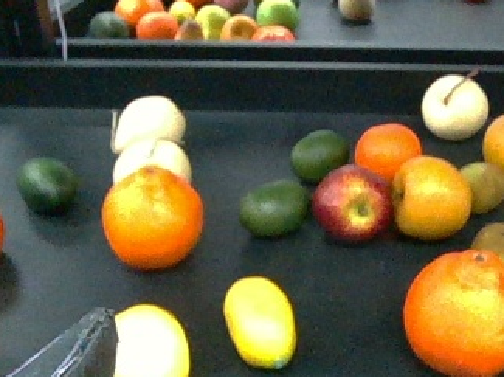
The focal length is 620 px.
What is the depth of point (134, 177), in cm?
63.5
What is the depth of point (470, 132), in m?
0.89
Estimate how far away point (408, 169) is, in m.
0.69
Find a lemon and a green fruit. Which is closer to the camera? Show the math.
Lemon: pixel (256, 304), depth ~ 53.6 cm
Green fruit: pixel (276, 207), depth ~ 68.2 cm
Compare the depths: 53.6 < 68.2
Answer: lemon
